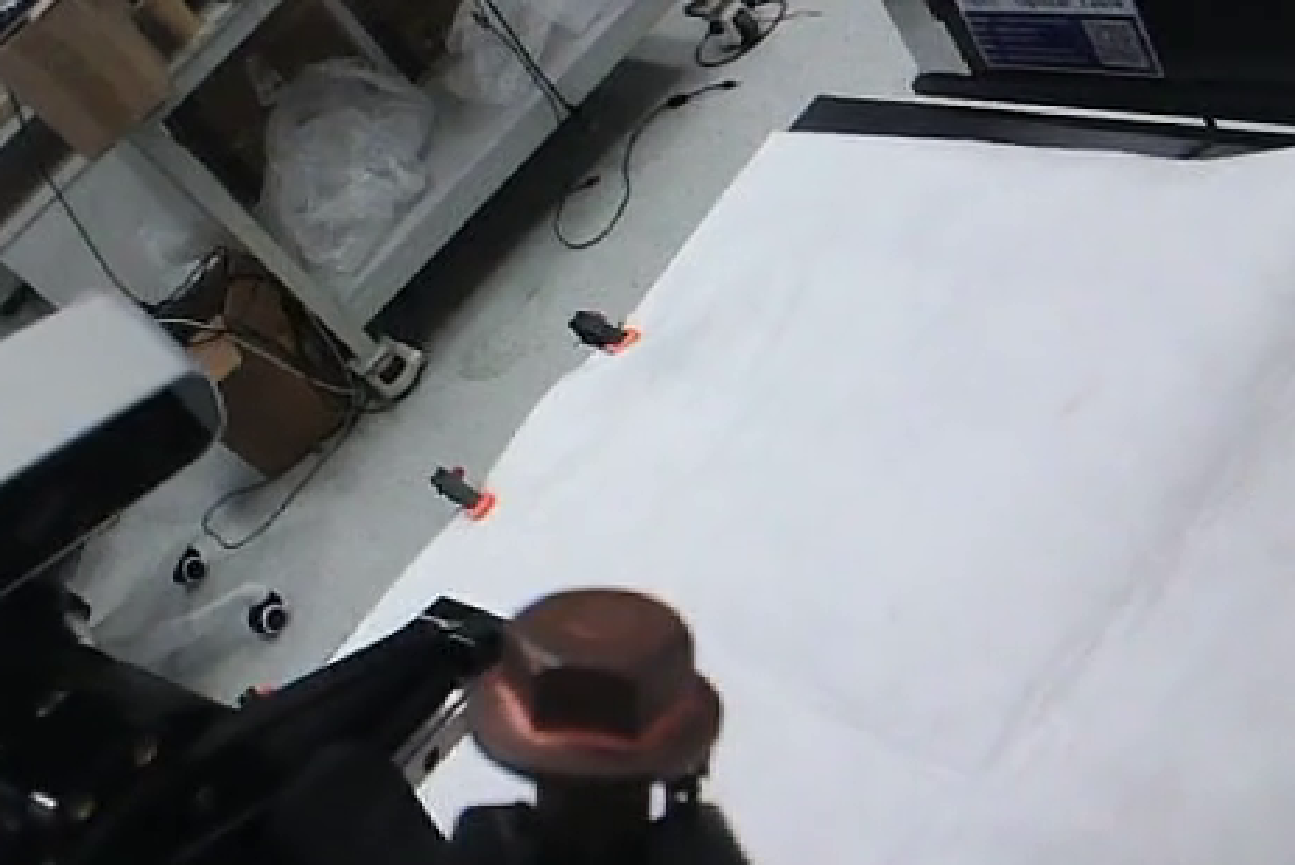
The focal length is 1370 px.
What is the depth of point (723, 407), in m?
0.708
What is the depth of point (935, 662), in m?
0.529
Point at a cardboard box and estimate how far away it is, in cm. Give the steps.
Pixel: (79, 62)
Edge pixels: (35, 110), (136, 22)
Size in pixels = √((136 − 35)² + (110 − 22)²) = 134 px
Actual size ≈ 22.1 cm
Depth = focal length × actual size / size in pixels = 1370 × 22.1 / 134 = 225.9 cm
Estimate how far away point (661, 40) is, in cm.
308.9
